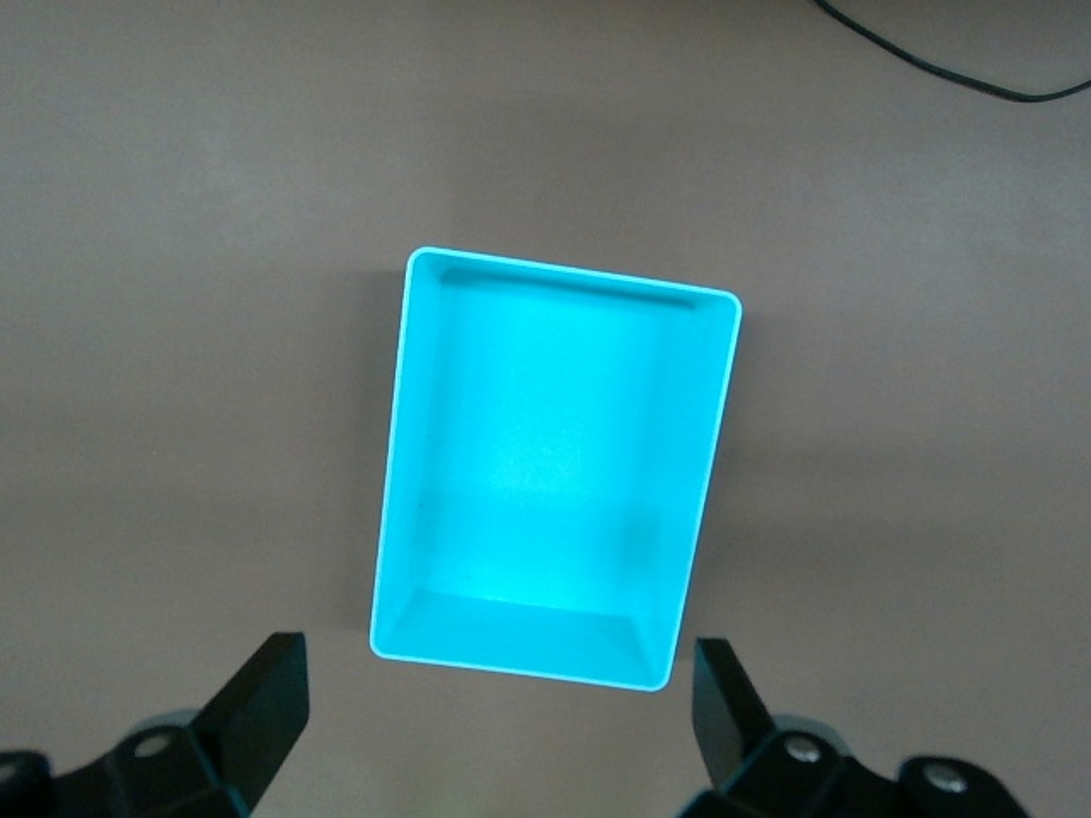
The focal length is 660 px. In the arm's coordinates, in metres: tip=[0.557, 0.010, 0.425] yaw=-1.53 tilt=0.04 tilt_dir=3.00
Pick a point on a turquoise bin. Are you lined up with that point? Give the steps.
Turquoise bin: pixel (563, 391)
Going straight down, the gripper lands at: (536, 404)
Error right in the picture ≈ 0.023 m
Error up in the picture ≈ 0.011 m
Picture right, in the arm's axes = (cos(yaw), sin(yaw)) = (cos(-1.53), sin(-1.53)) = (0.041, -0.999)
Picture up, in the arm's axes = (-sin(yaw), cos(yaw)) = (0.999, 0.041)
Move = error right · picture right + error up · picture up = 0.023 · (0.041, -0.999) + 0.011 · (0.999, 0.041) = (0.012, -0.023) m
New position = tip + move = (0.557, 0.010) + (0.012, -0.023) = (0.569, -0.013) m
Distance to move = √(0.012² + (-0.023)²) = 0.026 m
Lined up (within 0.02 m)? 0.026 ≥ 0.02, so no
